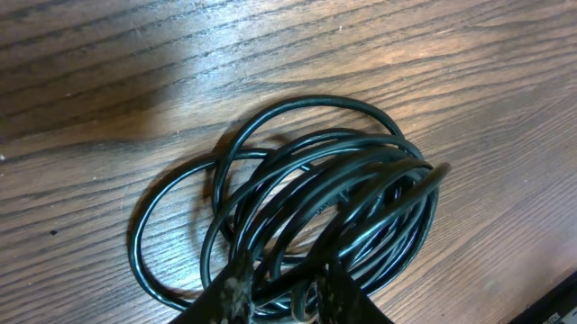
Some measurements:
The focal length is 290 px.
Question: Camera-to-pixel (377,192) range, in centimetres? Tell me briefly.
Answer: Pixel (377,192) appears at a camera distance of 10.5 centimetres.

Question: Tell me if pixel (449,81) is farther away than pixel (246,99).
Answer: Yes.

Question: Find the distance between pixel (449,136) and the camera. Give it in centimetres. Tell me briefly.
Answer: Looking through the camera, pixel (449,136) is about 18.9 centimetres away.

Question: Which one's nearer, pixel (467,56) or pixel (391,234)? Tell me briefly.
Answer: Comparing how far pixel (467,56) and pixel (391,234) are from the camera, the nearer is pixel (391,234).

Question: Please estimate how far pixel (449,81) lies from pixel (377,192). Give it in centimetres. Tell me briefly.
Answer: In the real scene, pixel (449,81) and pixel (377,192) are separated by 11.0 centimetres, point to point.

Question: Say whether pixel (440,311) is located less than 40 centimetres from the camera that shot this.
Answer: Yes.

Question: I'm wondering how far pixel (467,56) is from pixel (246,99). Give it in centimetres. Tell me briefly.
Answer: Pixel (467,56) lies at a distance from pixel (246,99) of about 13.7 centimetres.

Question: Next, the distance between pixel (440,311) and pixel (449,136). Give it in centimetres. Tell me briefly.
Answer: The distance of pixel (440,311) from pixel (449,136) is about 18.0 centimetres.

